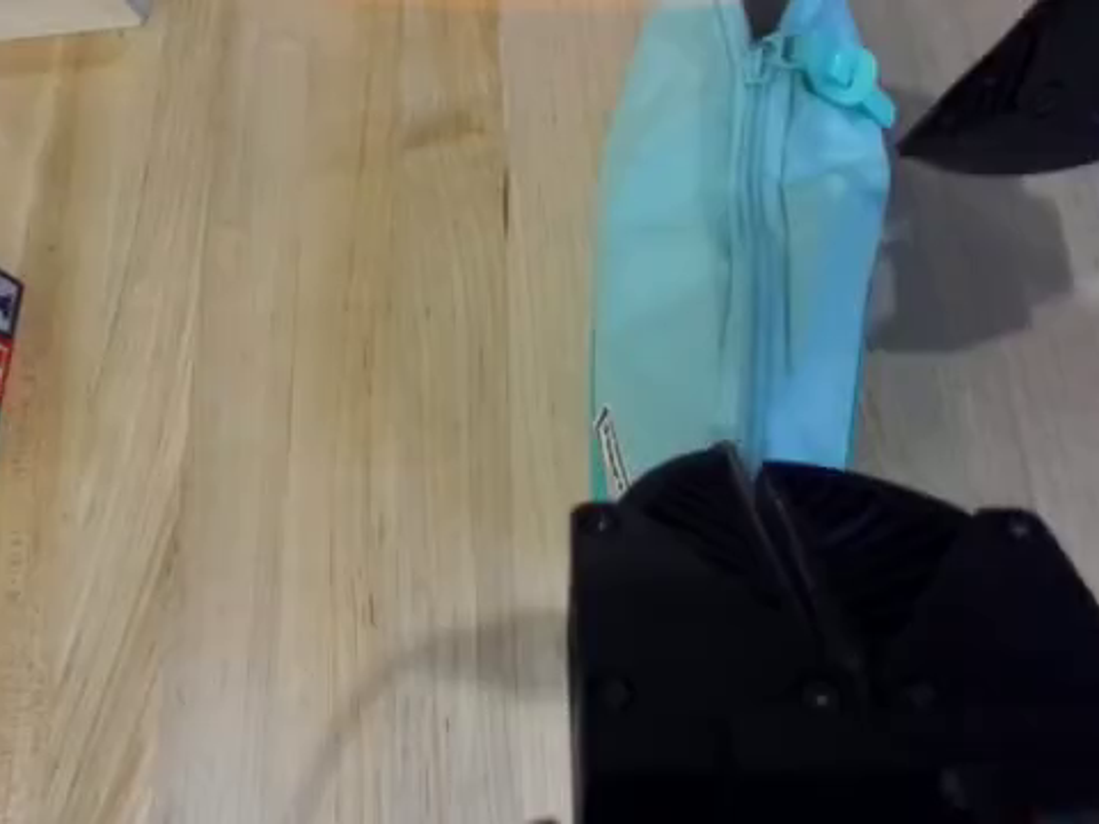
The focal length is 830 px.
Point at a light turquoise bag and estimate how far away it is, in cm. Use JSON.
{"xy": [747, 175], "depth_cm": 25.1}
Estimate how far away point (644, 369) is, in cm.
24.6
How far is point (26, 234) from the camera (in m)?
0.399
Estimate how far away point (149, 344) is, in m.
0.366
